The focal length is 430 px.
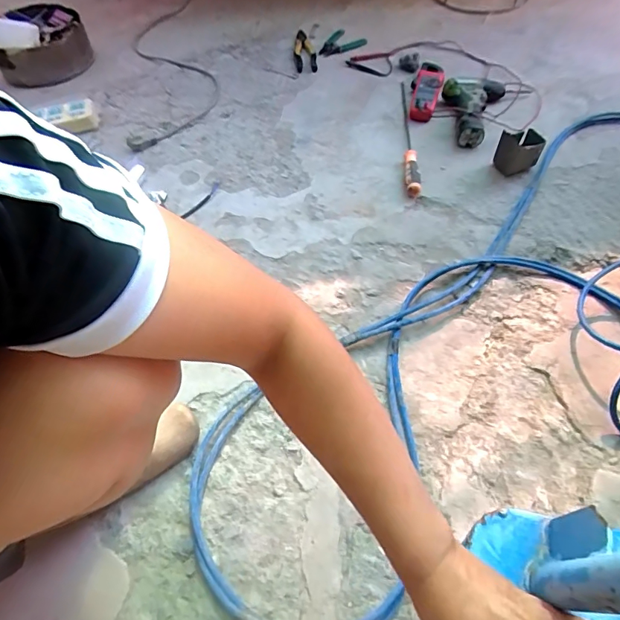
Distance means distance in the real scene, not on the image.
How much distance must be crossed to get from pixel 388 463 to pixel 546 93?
102.4 centimetres

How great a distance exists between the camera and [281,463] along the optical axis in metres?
0.58

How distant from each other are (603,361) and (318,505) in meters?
0.46

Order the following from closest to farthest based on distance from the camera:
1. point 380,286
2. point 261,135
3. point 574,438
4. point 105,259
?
point 105,259 < point 574,438 < point 380,286 < point 261,135

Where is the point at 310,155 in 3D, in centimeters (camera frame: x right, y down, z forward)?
(0.1, -32.1, 90.1)

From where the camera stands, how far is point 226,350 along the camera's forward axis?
0.892 feet

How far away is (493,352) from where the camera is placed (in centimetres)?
65.2

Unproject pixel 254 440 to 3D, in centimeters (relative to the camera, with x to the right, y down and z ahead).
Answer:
(-7.6, 18.0, 59.8)

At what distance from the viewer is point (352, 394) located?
309 mm

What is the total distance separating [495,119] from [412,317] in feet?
1.83

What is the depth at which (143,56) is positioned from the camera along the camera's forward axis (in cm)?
115.5

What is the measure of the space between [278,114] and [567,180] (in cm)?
61.8

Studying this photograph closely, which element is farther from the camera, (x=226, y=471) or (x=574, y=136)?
(x=574, y=136)

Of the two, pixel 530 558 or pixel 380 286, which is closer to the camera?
pixel 530 558

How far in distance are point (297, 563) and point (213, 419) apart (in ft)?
0.70

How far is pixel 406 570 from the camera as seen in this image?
1.040 ft

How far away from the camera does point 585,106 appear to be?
100.0 cm

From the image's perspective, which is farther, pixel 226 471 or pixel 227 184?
pixel 227 184

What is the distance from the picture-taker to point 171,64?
44.06 inches

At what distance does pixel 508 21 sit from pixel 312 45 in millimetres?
539

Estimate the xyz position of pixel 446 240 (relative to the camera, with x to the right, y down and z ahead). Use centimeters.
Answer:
(24.6, -12.4, 78.2)

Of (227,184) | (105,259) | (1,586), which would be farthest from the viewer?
(227,184)

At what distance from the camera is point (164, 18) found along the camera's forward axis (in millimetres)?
1264
